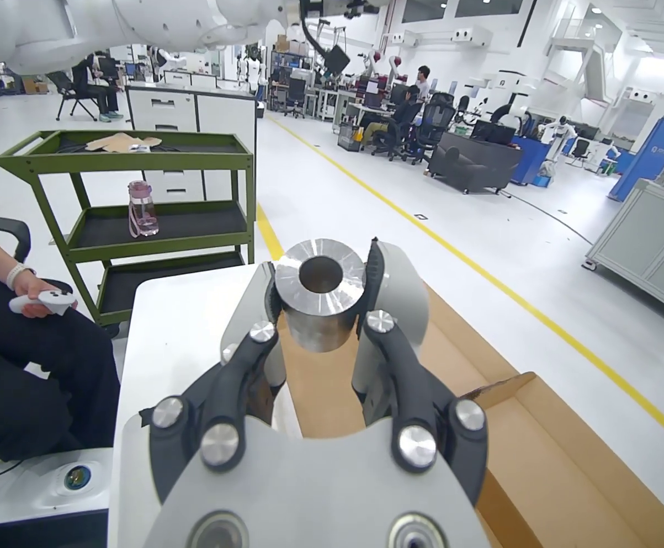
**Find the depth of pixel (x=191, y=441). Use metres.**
0.066 m, roughly.

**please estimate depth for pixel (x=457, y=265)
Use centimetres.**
The camera is 185.4 cm from pixel (x=457, y=265).

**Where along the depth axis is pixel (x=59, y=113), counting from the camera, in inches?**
Somewhere near 128.0 in.

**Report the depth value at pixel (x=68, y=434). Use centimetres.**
Approximately 54.6 cm.

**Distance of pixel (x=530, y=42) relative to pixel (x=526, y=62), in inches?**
Around 13.3 in, point to point.

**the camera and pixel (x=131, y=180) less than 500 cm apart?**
Yes

